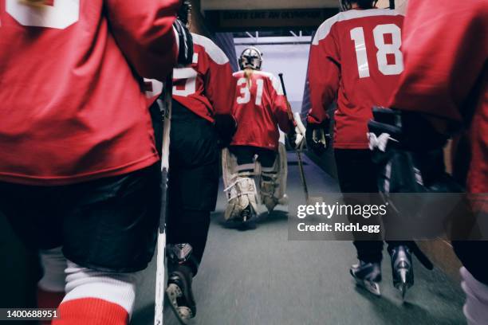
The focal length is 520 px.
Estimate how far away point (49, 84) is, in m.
1.649
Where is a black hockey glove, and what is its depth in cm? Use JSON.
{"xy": [408, 153], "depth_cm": 174.3}
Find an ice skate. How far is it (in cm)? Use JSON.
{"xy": [402, 268], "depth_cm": 276.7}
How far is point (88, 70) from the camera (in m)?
1.686
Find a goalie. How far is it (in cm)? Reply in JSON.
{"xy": [257, 141], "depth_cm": 476.0}
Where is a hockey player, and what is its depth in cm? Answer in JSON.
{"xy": [194, 162], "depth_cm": 287.3}
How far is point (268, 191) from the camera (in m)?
5.053
